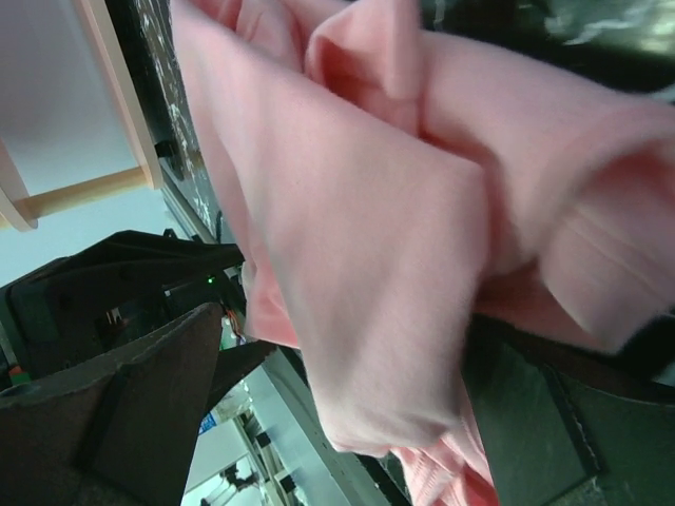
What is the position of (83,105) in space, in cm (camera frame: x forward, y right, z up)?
(61.0, -38.5, 22.7)

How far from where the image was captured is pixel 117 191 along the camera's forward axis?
596mm

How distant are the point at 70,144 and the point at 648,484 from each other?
0.76 m

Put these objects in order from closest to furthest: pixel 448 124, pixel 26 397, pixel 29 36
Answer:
pixel 26 397 → pixel 448 124 → pixel 29 36

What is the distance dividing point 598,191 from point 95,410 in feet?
0.33

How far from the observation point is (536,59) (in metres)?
0.09

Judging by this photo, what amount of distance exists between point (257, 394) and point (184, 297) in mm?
302

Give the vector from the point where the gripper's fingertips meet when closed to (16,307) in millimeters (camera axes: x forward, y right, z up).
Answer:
(0, -117, 1)

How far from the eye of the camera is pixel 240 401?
84.0 cm

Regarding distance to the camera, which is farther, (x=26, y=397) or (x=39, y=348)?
(x=39, y=348)

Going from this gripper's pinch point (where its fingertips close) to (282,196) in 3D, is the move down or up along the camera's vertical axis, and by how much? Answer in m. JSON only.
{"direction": "up", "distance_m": 0.039}

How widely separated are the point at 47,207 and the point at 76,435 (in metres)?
0.61

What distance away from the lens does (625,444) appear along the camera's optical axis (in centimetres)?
6.1

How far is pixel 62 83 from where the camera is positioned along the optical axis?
58.2cm

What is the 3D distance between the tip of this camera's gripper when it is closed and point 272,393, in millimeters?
480

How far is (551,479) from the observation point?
3.28 inches

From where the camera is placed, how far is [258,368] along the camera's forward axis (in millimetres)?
604

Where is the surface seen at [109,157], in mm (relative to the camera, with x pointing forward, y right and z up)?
(670, -380, 163)

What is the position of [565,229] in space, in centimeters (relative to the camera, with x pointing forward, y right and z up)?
(7.8, 4.3, 0.5)

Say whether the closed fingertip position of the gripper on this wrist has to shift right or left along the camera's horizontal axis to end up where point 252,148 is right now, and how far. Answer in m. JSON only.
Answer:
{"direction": "left", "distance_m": 0.028}

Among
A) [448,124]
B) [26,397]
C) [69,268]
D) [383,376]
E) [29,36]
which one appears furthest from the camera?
[29,36]

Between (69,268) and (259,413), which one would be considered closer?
(69,268)

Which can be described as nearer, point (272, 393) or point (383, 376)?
point (383, 376)

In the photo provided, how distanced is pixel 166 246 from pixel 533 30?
0.21 meters

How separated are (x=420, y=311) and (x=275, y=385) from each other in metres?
0.46

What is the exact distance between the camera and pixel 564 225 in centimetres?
7.8

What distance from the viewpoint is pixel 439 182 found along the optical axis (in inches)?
3.41
